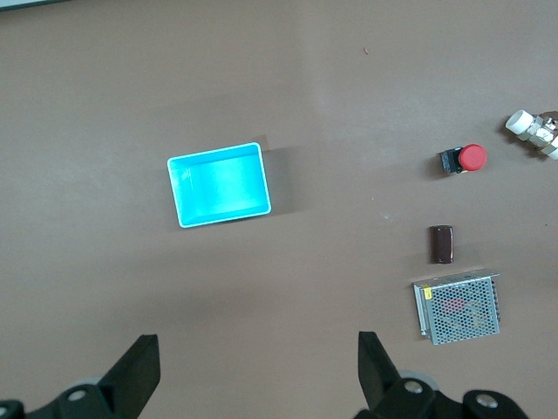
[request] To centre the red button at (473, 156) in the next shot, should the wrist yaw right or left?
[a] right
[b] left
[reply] [a] right
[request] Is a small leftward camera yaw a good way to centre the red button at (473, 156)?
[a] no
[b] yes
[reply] [a] no
